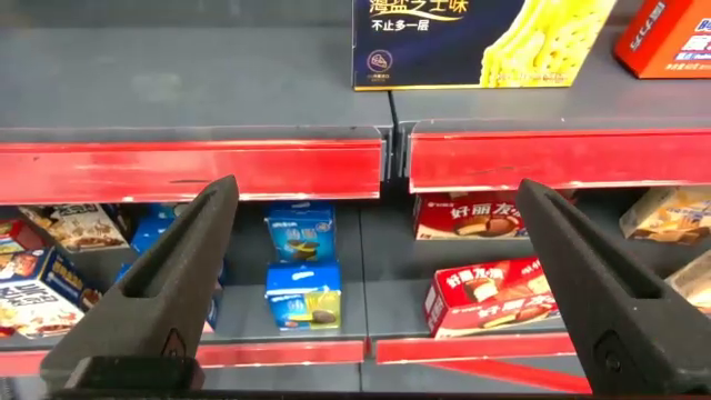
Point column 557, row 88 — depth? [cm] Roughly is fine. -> 26cm.
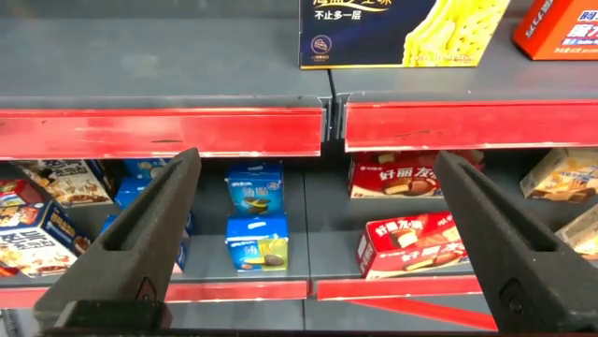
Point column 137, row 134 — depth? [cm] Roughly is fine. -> 25cm.
